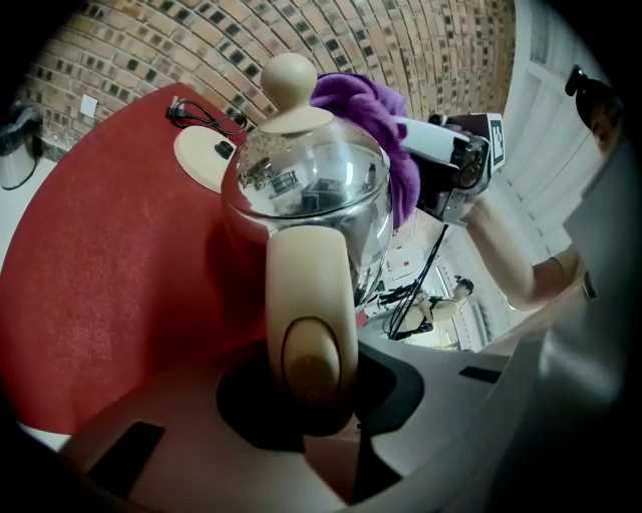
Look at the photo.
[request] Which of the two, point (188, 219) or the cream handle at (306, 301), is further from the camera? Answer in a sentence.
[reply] Given point (188, 219) and the cream handle at (306, 301), the farther one from the lens is point (188, 219).
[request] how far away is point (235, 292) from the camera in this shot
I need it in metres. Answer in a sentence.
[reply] In camera coordinates, point (235, 292) has a depth of 0.162 m.
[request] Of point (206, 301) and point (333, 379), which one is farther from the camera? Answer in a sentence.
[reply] Between point (333, 379) and point (206, 301), the object deeper in the scene is point (206, 301).
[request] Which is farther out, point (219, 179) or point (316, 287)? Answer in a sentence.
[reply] Checking point (219, 179) against point (316, 287), the farther from the camera turns out to be point (219, 179).
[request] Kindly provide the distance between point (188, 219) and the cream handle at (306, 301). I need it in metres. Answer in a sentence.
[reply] The estimated distance from the cream handle at (306, 301) to point (188, 219) is 0.176 m.
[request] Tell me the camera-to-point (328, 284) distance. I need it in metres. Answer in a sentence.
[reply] From the lens, point (328, 284) is about 0.074 m away.
